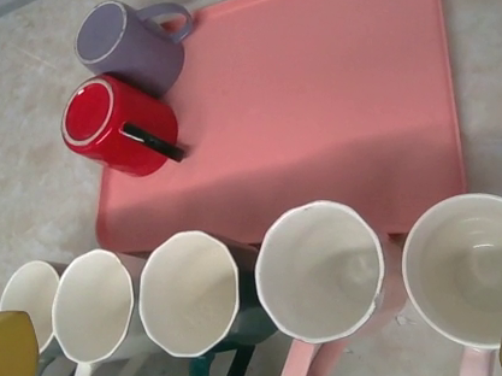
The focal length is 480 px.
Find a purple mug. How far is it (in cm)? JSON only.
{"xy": [119, 41], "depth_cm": 46.9}
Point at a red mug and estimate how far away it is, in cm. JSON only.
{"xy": [119, 127], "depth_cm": 44.6}
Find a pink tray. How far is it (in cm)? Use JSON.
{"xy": [312, 93], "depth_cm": 44.9}
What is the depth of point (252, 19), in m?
0.512
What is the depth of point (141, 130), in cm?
45.3
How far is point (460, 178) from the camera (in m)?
0.364
